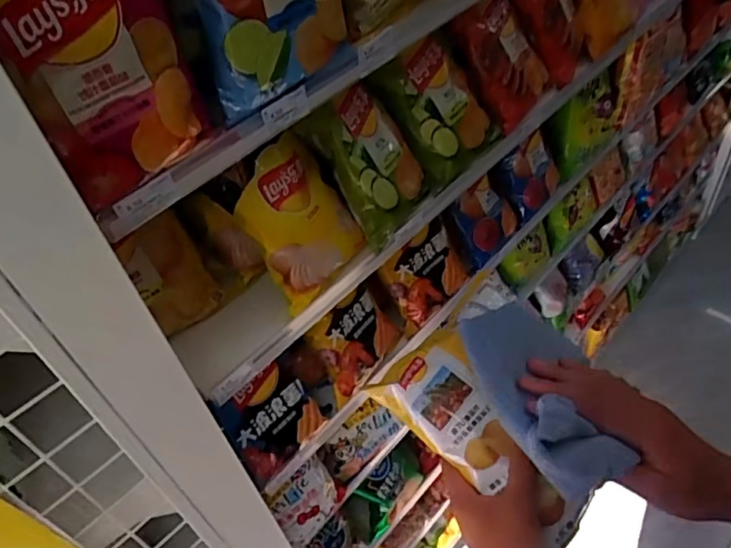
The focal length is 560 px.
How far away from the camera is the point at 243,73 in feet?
1.505

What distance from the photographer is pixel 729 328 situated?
2027 mm

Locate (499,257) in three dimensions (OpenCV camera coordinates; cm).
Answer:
(23.0, -2.8, 96.9)

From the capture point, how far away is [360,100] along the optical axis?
2.187 ft

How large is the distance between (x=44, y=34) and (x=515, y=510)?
18.18 inches

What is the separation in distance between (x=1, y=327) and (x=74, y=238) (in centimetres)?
7.0

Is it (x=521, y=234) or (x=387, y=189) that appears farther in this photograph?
(x=521, y=234)

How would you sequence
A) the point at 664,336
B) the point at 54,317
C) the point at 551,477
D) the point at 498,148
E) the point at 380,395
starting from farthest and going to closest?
the point at 664,336 → the point at 498,148 → the point at 380,395 → the point at 551,477 → the point at 54,317

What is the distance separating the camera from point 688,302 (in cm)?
217.5

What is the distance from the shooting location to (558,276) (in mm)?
1303

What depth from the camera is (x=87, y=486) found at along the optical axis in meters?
0.451

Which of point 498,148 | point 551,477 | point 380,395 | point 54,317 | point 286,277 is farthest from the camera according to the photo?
point 498,148

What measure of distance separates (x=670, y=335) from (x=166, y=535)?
185.9cm

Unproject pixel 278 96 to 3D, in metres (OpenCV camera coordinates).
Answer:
(-0.076, -0.154, 0.489)

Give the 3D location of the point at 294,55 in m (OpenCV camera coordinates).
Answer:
(-0.062, -0.190, 0.490)

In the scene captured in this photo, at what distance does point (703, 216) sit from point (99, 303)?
2174mm

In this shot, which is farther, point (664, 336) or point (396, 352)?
point (664, 336)

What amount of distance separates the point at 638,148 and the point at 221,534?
119.8 cm

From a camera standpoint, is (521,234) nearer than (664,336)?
Yes

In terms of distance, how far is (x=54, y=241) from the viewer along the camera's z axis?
1.127 feet

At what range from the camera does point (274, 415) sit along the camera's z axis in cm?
68.6

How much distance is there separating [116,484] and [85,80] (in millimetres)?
326

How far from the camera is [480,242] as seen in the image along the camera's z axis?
92.0 centimetres
